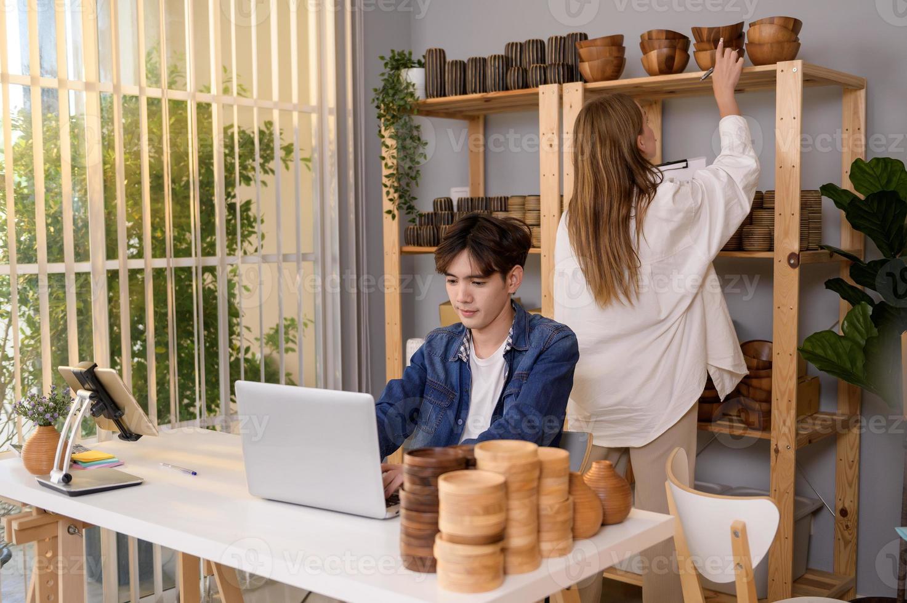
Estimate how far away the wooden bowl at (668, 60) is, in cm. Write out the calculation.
Opposite edges: (641, 64), (689, 59)
Real size ≈ 15.9 cm
Size in the image = √((689 - 641)² + (64 - 59)²) = 48 px
Focal length ≈ 930 px
Distance from the camera = focal length · real size / size in the image = 930 · 15.9 / 48 = 308.1 cm
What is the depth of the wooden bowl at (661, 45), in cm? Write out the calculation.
Opposite edges: (640, 47), (689, 44)
Real size ≈ 16.6 cm
Size in the image = √((689 - 640)² + (47 - 44)²) = 49 px
Distance from the camera = focal length · real size / size in the image = 930 · 16.6 / 49 = 315.1 cm
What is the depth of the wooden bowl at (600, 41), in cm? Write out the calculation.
Opposite edges: (576, 43), (623, 40)
Real size ≈ 16.3 cm
Size in the image = √((623 - 576)² + (43 - 40)²) = 47 px
Distance from the camera = focal length · real size / size in the image = 930 · 16.3 / 47 = 322.5 cm
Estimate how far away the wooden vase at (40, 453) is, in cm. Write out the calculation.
Opposite edges: (45, 426), (33, 475)
Real size ≈ 12.1 cm
Size in the image = √((45 - 33)² + (475 - 426)²) = 50 px
Distance from the camera = focal length · real size / size in the image = 930 · 12.1 / 50 = 225.1 cm
